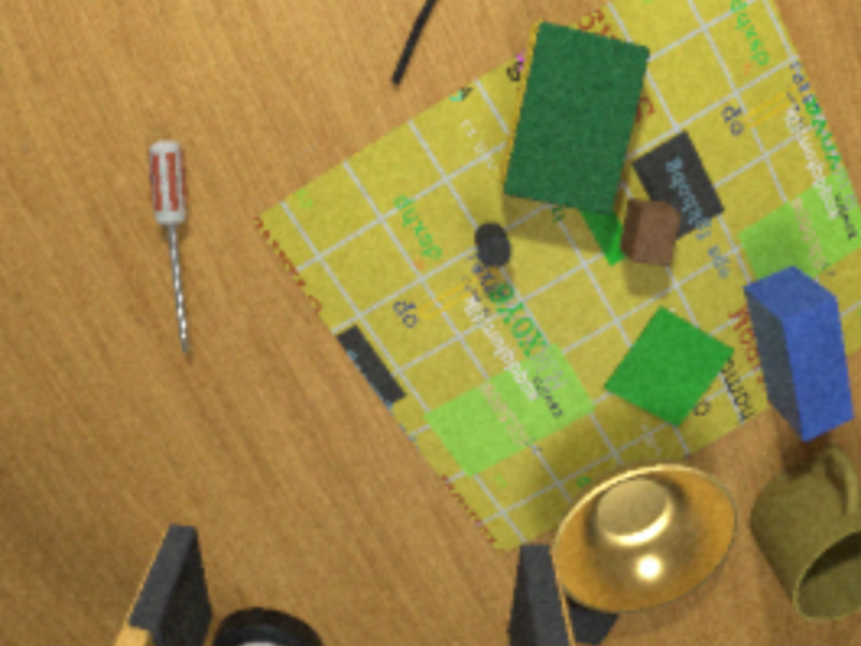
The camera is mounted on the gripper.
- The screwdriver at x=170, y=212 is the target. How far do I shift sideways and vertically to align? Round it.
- Left: 13 centimeters; up: 0 centimeters.
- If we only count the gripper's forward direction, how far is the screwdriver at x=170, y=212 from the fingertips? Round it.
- Roughly 28 centimeters.
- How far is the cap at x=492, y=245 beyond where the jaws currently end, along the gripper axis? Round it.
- Roughly 27 centimeters.
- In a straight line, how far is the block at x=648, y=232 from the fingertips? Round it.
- Roughly 31 centimeters.
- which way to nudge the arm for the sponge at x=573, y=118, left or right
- Right.
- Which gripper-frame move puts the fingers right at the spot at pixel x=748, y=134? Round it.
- Right: 21 centimeters; up: 4 centimeters; forward: 30 centimeters.
